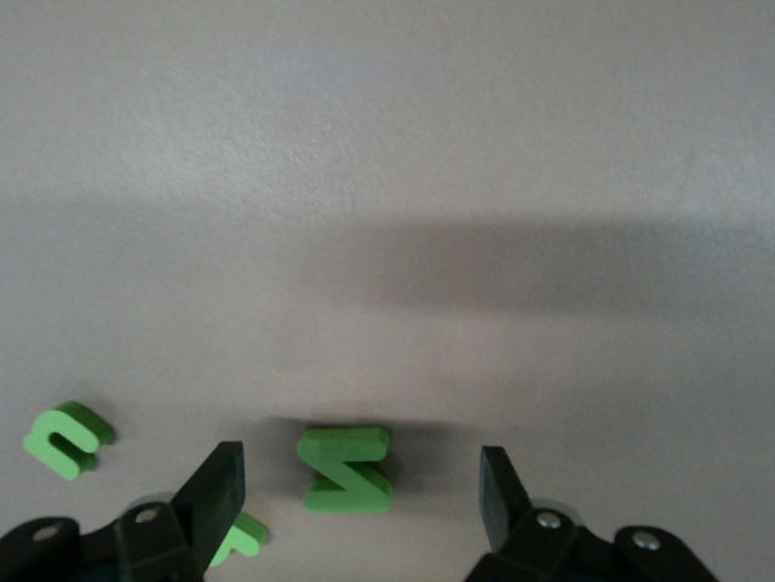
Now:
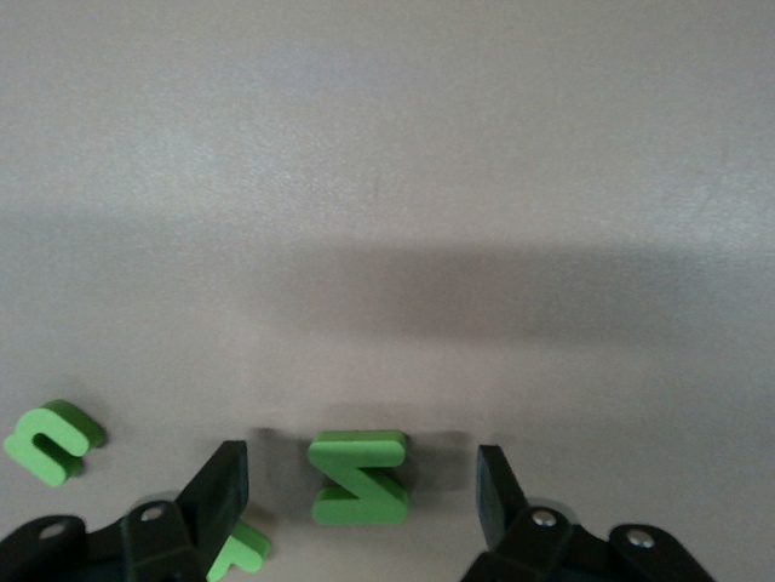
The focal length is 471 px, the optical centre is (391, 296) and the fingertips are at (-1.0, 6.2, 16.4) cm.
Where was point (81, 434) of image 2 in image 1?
[91, 433]
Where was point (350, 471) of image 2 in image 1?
[336, 465]
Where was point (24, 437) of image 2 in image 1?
[41, 435]
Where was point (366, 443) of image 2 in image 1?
[351, 439]
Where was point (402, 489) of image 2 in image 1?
[386, 481]
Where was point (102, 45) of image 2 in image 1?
[104, 44]
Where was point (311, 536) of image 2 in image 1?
[304, 523]
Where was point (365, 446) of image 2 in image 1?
[350, 442]
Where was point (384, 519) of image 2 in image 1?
[369, 508]
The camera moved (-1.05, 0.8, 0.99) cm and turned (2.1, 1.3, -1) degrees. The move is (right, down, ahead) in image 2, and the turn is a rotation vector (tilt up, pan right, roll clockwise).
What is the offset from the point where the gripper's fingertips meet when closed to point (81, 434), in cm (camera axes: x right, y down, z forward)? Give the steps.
In image 1: (91, 433)
Lens distortion: small
Without the rotation = (91, 433) rotated by (-2.1, -1.3, 1) degrees = (70, 449)
Disparity in y = 449 - 434 = 15 px
Pixels from centre = 449 - 296 = 153 px
Depth = (focal length * move down - pixels from centre * move ahead) / disparity = (471 * 0.8 - 153 * 0.99) / 15 = (376.8 - 151.47) / 15 = 225.33 / 15 = 15.0 cm
Right of the camera: about -10.0 cm
Down from the camera: about 4.5 cm
From the fingertips = (right, down, depth) - fingertips = (-10.0, 4.5, 15.0) - (-1.0, 6.2, 16.4) = (-9.0, -1.7, -1.4) cm
Between the fingers? no
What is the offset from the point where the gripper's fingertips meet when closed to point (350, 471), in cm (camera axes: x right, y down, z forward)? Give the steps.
In image 1: (336, 465)
Lens distortion: small
Without the rotation = (336, 465) rotated by (-2.1, -1.3, 1) degrees = (321, 484)
Disparity in x = 321 - 350 = -29 px
Pixels from centre = 321 - 391 = -70 px
Depth = (focal length * move right - pixels from centre * move ahead) / disparity = (471 * (-1.05) - (-70) * 0.99) / (-29) = (-494.55 - (-69.3)) / (-29) = -425.25 / (-29) = 14.7 cm
Right of the camera = (x - centre x) * depth / focal length = (350 - 391) * 14.7 / 471 = -1.3 cm
Down from the camera = (y - centre y) * depth / focal length = (471 - 296) * 14.7 / 471 = 5.5 cm
From the fingertips = (right, down, depth) - fingertips = (-1.3, 5.5, 14.7) - (-1.0, 6.2, 16.4) = (-0.3, -0.7, -1.7) cm
Between the fingers? yes
